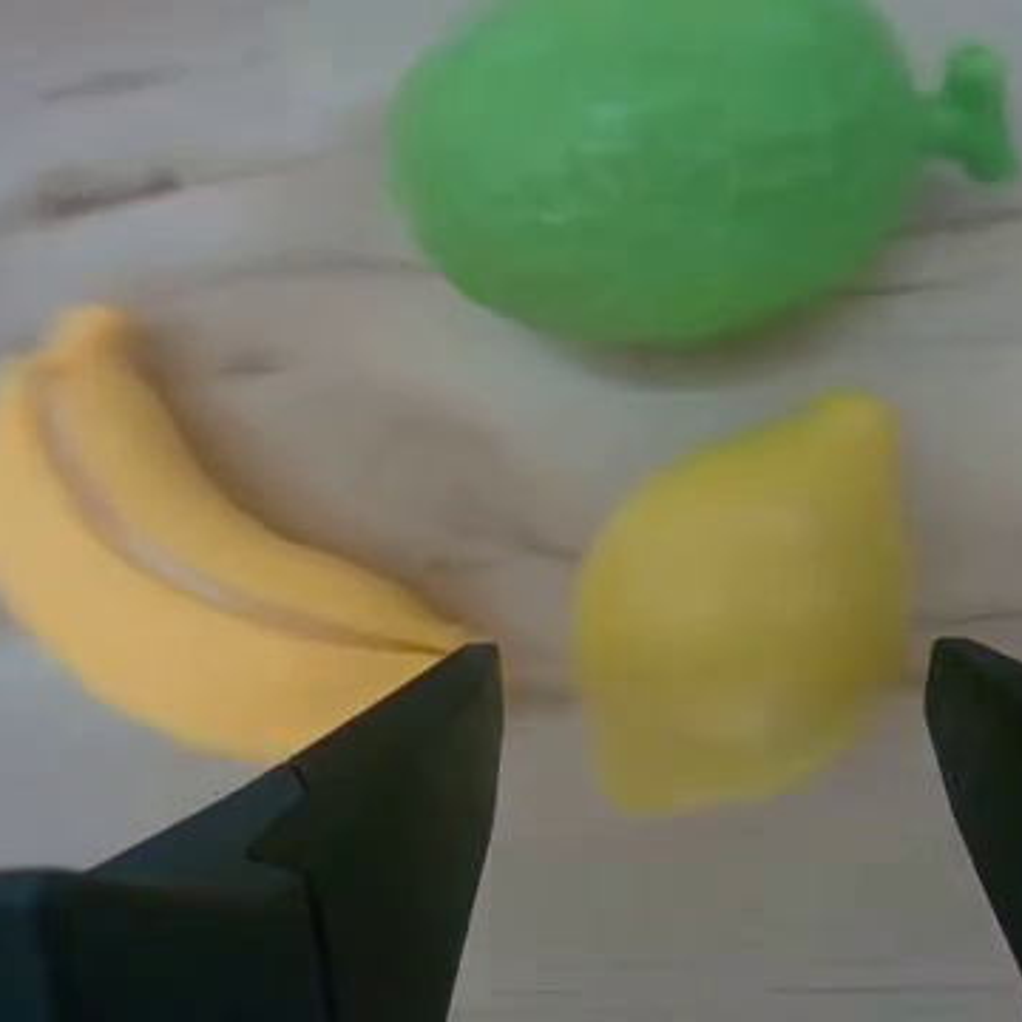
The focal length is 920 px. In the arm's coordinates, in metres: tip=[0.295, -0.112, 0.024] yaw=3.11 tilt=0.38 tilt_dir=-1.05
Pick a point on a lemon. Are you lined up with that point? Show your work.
Lemon: pixel (748, 594)
Spot straight below the gripper: (724, 669)
Gap right in the picture ≈ 0.003 m
Gap up in the picture ≈ 0.010 m
Picture right, in the arm's axes = (cos(yaw), sin(yaw)) = (cos(3.11), sin(3.11)) = (-1.000, 0.032)
Picture up, in the arm's axes = (-sin(yaw), cos(yaw)) = (-0.032, -1.000)
Move = gap right · picture right + gap up · picture up = 0.003 · (-1.000, 0.032) + 0.010 · (-0.032, -1.000) = (-0.003, -0.010) m
New position = tip + move = (0.295, -0.112) + (-0.003, -0.010) = (0.292, -0.122) m
Length of the move = √((-0.003)² + (-0.010)²) = 0.010 m
Lined up (within 0.02 m)? 0.010 < 0.02, so yes
